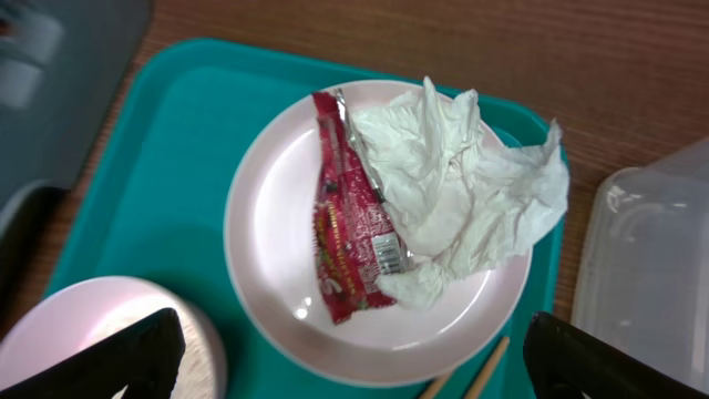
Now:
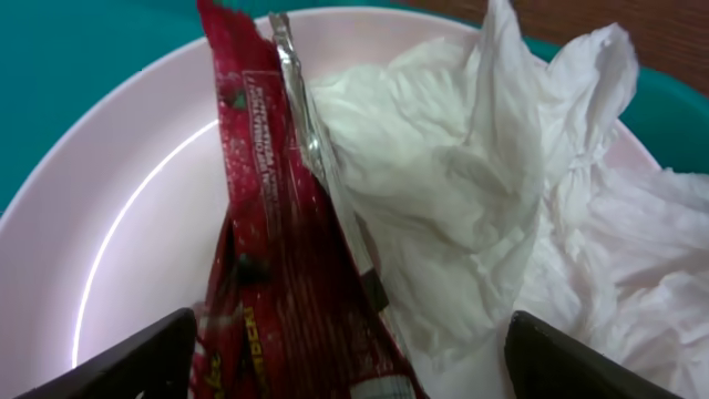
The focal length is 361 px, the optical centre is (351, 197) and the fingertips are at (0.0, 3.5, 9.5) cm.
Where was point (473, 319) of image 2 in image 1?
[420, 208]
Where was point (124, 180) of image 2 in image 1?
[278, 151]
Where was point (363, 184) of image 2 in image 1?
[376, 156]
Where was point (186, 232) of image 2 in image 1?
[304, 171]
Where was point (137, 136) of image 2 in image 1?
[284, 134]
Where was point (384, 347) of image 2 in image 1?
[385, 221]
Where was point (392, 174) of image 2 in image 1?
[388, 151]
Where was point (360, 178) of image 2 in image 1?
[375, 154]
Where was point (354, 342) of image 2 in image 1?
[372, 219]
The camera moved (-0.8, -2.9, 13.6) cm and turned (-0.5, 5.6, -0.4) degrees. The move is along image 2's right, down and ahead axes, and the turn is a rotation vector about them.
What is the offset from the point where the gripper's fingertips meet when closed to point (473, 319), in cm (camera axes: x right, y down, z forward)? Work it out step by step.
Same point in image 1: (420, 208)
Lens distortion: small
Without the rotation = (420, 208) rotated by (0.5, -5.6, 0.4) degrees = (384, 205)
Shift in y = 205 − 319 = -114 px
Pixels from centre = 205 − 197 = 8 px
Depth = (focal length × move down − pixels from centre × move ahead) ÷ shift = (361 × (-2.9) − 8 × 13.6) ÷ (-114) = (-1046.9 − 108.8) ÷ (-114) = -1155.7 ÷ (-114) = 10.1 cm
Right of the camera = (x − centre x) × depth ÷ focal length = (473 − 351) × 10.1 ÷ 361 = 3.4 cm
Down from the camera = (y − centre y) × depth ÷ focal length = (319 − 197) × 10.1 ÷ 361 = 3.4 cm
From the fingertips = (right, down, depth) − fingertips = (3.4, 3.4, 10.1) − (0.0, 3.5, 9.5) = (3.4, -0.1, 0.6) cm
Between the fingers? maybe
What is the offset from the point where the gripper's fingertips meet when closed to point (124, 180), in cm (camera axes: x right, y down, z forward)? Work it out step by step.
Same point in image 1: (278, 151)
Lens distortion: small
Without the rotation = (278, 151) rotated by (0.5, -5.6, 0.4) degrees = (241, 146)
Shift in x = 241 − 124 = 117 px
Pixels from centre = 241 − 351 = -110 px
Depth = (focal length × move right − pixels from centre × move ahead) ÷ shift = (361 × (-0.8) − (-110) × 13.6) ÷ 117 = (-288.8 − (-1496)) ÷ 117 = 1207.2 ÷ 117 = 10.3 cm
Right of the camera = (x − centre x) × depth ÷ focal length = (124 − 351) × 10.3 ÷ 361 = -6.5 cm
Down from the camera = (y − centre y) × depth ÷ focal length = (180 − 197) × 10.3 ÷ 361 = -0.5 cm
From the fingertips = (right, down, depth) − fingertips = (-6.5, -0.5, 10.3) − (0.0, 3.5, 9.5) = (-6.5, -4.0, 0.8) cm
Between the fingers? no
